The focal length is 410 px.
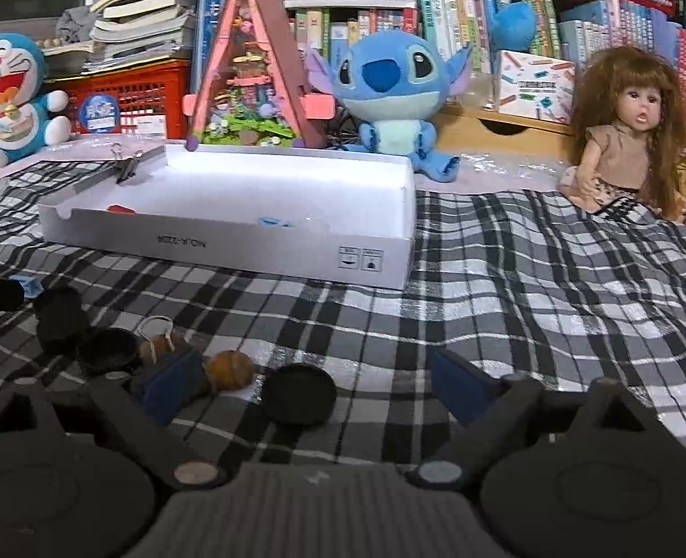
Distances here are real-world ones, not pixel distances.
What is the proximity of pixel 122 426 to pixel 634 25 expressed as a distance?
760 millimetres

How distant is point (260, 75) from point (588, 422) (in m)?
0.544

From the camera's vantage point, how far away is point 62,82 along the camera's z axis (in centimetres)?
58.1

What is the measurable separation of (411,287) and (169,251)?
0.165 m

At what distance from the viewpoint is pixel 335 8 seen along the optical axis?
0.548 metres

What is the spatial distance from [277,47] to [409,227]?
0.333m

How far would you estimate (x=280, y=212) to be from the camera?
0.362 meters

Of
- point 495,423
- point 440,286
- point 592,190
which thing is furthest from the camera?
point 592,190

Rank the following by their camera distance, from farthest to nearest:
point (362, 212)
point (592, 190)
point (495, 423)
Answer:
point (592, 190), point (362, 212), point (495, 423)

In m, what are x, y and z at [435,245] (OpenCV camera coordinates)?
(0.073, -0.026, 0.325)

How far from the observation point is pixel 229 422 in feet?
0.542

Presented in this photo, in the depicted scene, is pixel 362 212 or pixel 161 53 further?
pixel 161 53

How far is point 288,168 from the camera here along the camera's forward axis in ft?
1.493

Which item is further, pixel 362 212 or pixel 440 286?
pixel 362 212

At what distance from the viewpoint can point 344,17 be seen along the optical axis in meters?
0.560

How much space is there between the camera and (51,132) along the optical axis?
578 millimetres

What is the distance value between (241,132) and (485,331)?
0.436 m

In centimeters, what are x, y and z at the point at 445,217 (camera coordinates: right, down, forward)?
(9.6, -5.7, 38.2)

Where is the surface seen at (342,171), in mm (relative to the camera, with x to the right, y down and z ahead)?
(0, -118, 450)

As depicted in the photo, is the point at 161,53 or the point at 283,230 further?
the point at 161,53

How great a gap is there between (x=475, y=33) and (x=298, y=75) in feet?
0.960

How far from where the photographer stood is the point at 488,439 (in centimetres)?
6.8

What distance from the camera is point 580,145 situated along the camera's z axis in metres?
0.491
